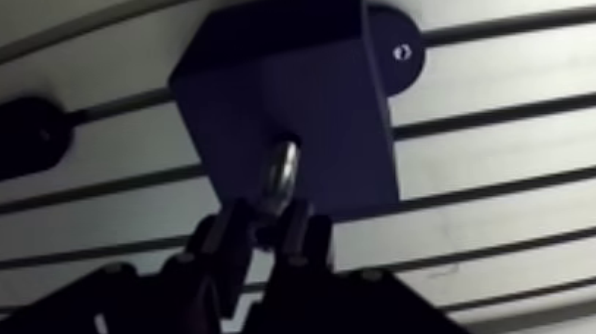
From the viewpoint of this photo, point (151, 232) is 13.8 inches away.
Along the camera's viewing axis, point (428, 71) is 10.5 inches out.
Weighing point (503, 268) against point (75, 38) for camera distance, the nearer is point (75, 38).
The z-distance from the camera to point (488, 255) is 13.4 inches.
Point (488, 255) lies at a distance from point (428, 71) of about 5.5 inches.
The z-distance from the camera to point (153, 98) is 11.8 inches.
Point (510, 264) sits 13.5 inches from the camera.
